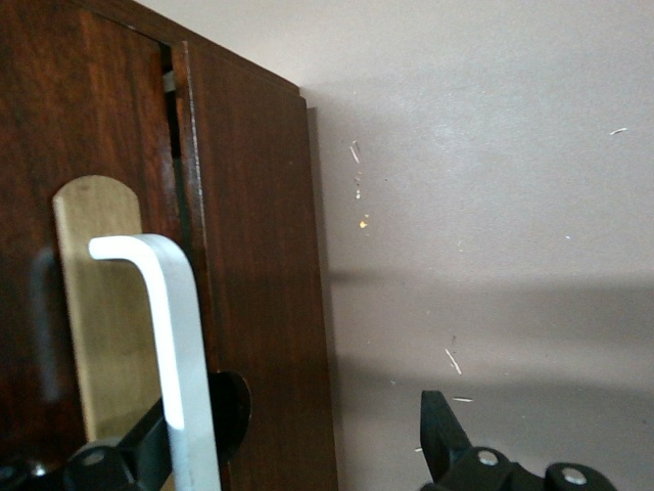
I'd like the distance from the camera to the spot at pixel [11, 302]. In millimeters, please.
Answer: Around 109mm.
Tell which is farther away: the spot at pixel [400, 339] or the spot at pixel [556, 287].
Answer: Looks like the spot at pixel [400, 339].
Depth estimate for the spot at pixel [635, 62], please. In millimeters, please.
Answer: About 185mm.
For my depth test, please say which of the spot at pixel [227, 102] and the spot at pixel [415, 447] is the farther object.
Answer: The more distant is the spot at pixel [415, 447].
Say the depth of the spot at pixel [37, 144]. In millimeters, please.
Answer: It's 117mm away.
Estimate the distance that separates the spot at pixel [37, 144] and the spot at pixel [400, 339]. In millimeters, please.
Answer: 208mm
